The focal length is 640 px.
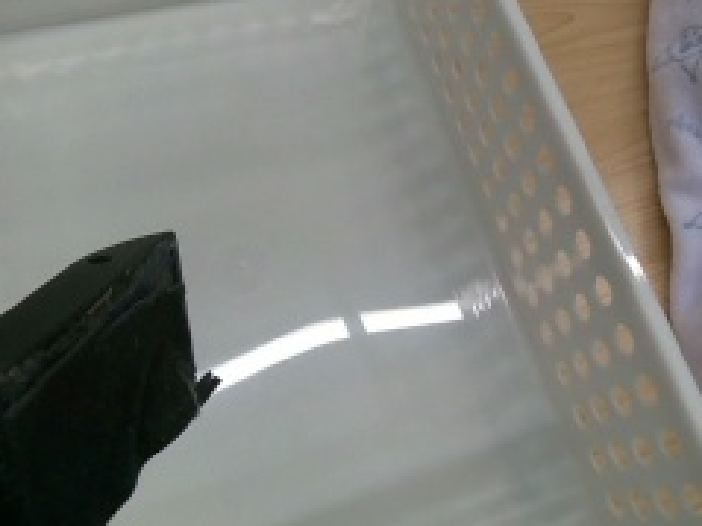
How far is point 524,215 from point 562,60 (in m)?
0.115

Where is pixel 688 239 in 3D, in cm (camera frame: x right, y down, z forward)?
(13.7, -0.9, 24.2)

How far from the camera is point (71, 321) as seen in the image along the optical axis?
0.069 metres

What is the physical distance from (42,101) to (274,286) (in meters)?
0.123

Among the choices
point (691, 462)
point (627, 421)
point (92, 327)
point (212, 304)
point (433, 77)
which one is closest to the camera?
point (92, 327)

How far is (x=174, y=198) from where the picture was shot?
25.8 cm

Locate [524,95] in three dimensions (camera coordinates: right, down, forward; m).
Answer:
(0.056, -0.054, 0.197)

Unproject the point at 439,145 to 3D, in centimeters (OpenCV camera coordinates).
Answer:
(3.8, -5.1, 27.0)

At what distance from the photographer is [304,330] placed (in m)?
0.240

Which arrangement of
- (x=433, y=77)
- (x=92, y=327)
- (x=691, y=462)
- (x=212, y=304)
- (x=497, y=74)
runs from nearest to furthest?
(x=92, y=327) → (x=691, y=462) → (x=497, y=74) → (x=212, y=304) → (x=433, y=77)

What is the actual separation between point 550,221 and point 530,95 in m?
0.041

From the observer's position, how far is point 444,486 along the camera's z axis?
22.2 centimetres

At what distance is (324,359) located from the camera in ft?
0.777

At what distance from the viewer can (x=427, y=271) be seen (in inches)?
9.84

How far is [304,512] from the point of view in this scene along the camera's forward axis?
0.718 feet

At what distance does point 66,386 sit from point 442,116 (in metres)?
0.226

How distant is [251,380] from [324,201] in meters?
0.075

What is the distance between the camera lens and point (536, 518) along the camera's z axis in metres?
0.218

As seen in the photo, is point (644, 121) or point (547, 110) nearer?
point (547, 110)

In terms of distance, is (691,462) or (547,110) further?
(547,110)

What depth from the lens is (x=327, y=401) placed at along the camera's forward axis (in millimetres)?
232

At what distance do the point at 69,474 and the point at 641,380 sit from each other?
15.0 centimetres

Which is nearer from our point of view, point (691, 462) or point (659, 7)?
point (691, 462)
